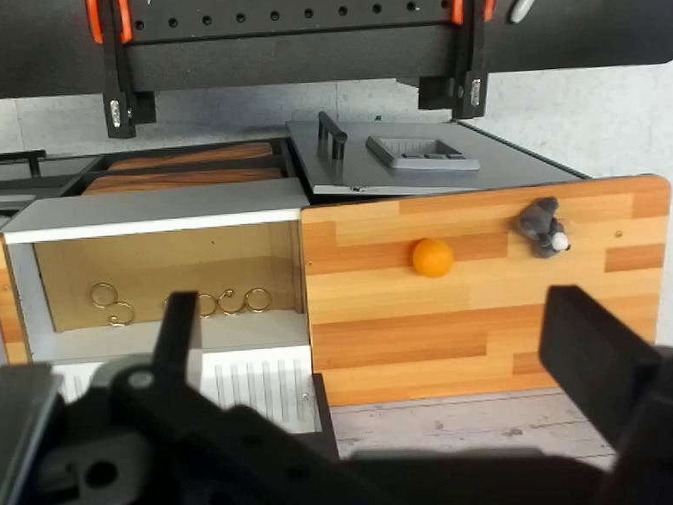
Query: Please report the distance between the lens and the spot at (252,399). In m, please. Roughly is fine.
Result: Estimated at 0.73m.
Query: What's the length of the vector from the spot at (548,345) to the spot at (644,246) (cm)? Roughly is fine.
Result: My estimate is 60cm.
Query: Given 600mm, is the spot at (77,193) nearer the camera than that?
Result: No
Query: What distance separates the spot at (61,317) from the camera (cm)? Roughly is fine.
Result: Its depth is about 79cm.
